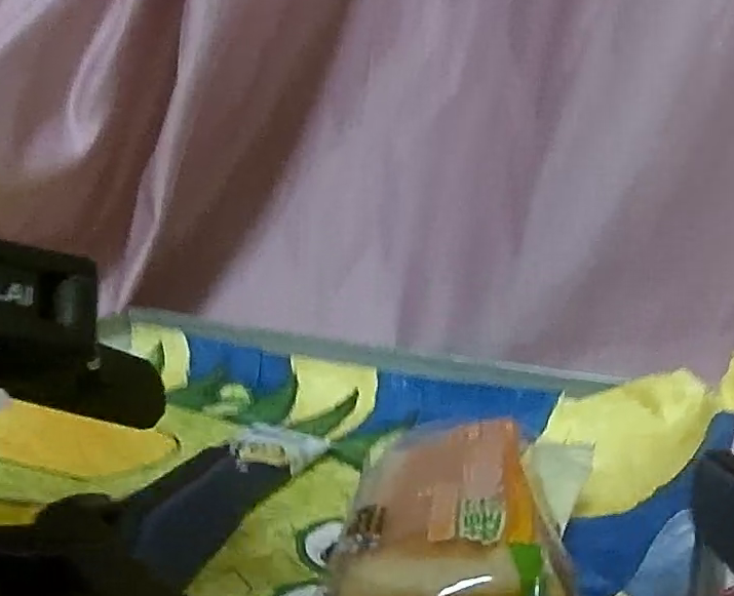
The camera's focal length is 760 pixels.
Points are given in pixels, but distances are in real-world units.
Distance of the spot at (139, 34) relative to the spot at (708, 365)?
15.5 in
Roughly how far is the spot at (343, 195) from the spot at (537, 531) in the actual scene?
14.1 in
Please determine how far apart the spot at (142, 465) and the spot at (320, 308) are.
8.1 in
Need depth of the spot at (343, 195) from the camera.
19.5 in
